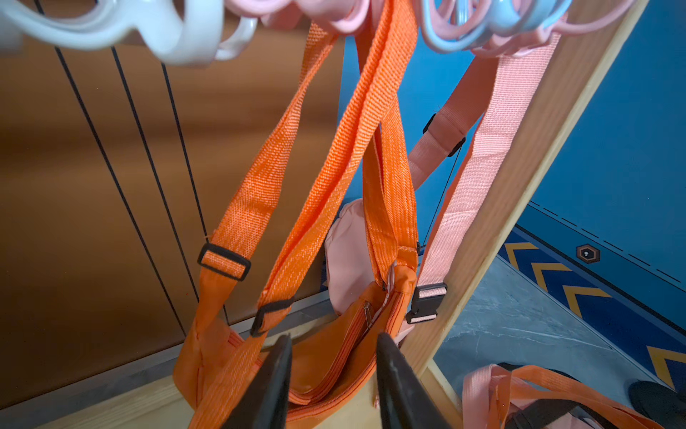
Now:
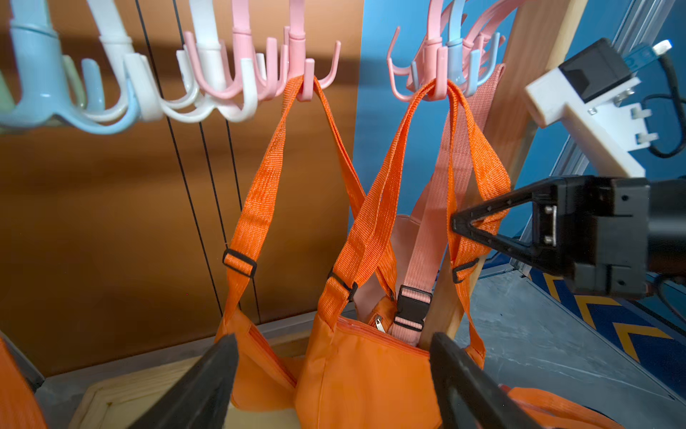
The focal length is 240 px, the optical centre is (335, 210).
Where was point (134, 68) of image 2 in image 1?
out of view
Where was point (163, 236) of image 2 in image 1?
[82, 238]
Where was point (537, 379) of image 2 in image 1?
[510, 348]
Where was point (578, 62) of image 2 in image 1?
moved
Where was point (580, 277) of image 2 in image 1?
moved
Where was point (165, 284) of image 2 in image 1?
[94, 298]
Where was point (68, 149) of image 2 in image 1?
out of view
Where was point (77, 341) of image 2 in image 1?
out of view
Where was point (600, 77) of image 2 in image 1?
moved
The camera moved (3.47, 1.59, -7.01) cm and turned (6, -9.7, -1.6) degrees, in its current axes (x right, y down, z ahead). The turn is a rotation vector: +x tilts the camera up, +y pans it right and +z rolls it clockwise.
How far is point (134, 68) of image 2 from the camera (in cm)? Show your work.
In image 1: out of view, so can't triangulate
Depth by eye ≈ 12.6 cm
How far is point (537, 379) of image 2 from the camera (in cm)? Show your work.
In image 1: (510, 348)
Lens distortion: small, but non-square pixels can throw off triangulation
Depth by eye ≈ 46.5 cm
